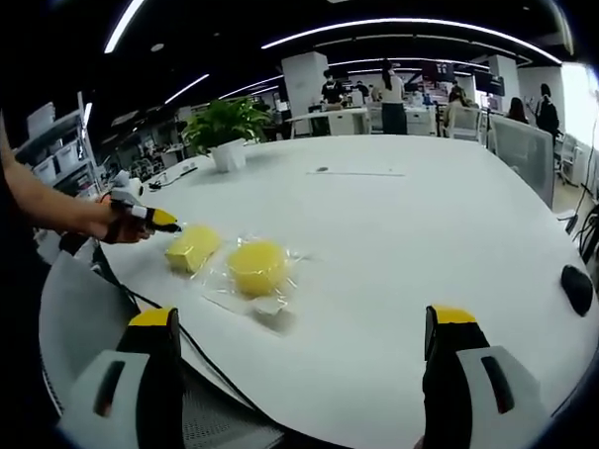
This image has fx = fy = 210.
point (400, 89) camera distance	2020mm.
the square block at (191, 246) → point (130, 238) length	179mm.
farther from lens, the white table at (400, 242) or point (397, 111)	Point (397, 111).
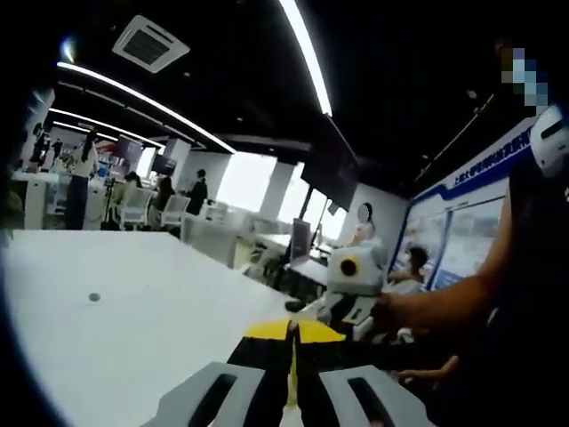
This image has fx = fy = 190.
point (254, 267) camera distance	2264mm.
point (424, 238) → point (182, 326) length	3266mm.
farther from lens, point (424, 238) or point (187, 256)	Point (424, 238).
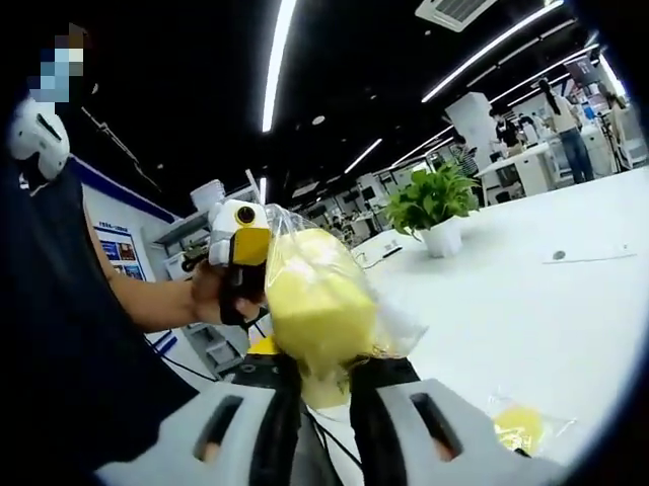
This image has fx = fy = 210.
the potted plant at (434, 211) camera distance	644mm.
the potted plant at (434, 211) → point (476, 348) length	487mm.
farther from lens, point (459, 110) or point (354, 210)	Point (354, 210).
